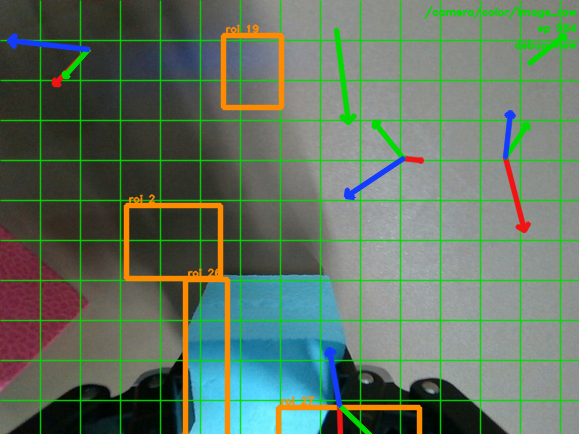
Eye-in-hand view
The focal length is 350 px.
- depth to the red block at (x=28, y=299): 0.157 meters
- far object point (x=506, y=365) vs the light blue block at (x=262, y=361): point (x=506, y=365)
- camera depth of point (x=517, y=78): 0.156 meters
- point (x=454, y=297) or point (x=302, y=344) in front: point (x=302, y=344)
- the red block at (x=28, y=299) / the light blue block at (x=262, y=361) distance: 0.116 meters
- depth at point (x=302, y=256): 0.177 meters
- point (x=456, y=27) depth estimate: 0.149 meters
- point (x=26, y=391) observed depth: 0.195 meters
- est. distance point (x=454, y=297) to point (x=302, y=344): 0.107 meters
